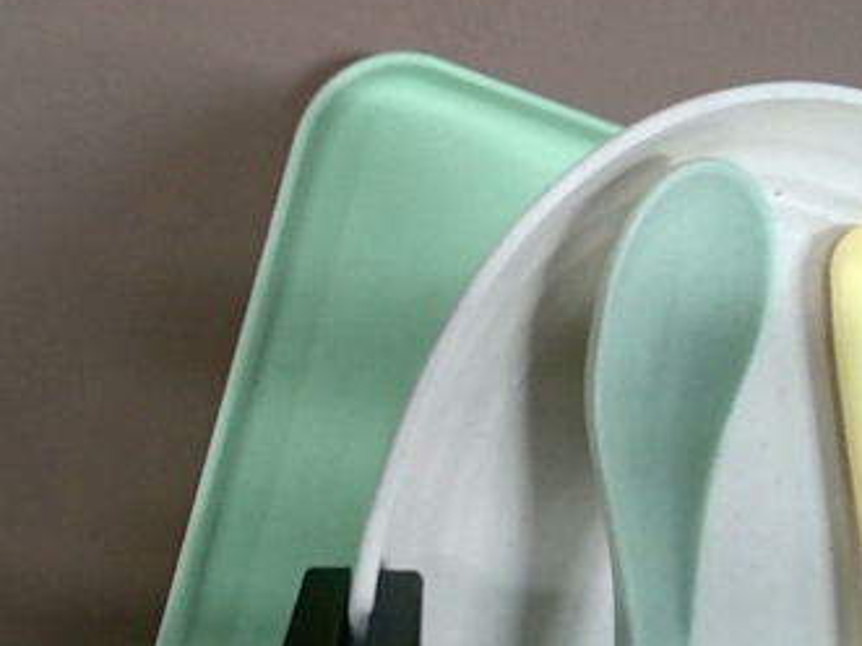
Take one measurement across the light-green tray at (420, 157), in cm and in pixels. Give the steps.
Physical size ≈ 17.6 cm
Opposite edges: (166, 602), (485, 80)
Size in pixels = √((485 − 166)² + (602 − 80)²) = 612 px
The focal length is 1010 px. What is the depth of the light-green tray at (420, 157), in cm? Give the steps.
Distance from the camera = focal length × physical size ÷ size in pixels = 1010 × 17.6 ÷ 612 = 29.0 cm
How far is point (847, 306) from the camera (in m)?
0.20
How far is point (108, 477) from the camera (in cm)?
28.1
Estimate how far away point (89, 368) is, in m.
0.28
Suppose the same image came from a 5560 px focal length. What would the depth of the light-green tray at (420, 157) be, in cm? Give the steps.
Distance from the camera = focal length × physical size ÷ size in pixels = 5560 × 17.6 ÷ 612 = 159.9 cm
